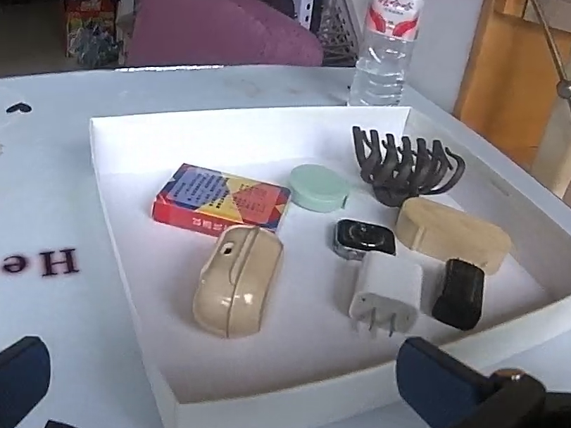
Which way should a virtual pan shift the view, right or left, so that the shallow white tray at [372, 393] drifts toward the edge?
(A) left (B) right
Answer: (A) left
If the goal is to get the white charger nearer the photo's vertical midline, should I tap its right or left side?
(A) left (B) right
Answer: (B) right
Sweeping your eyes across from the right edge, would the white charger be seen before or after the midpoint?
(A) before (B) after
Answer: (A) before
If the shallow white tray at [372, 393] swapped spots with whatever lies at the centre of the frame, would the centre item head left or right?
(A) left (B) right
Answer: (B) right
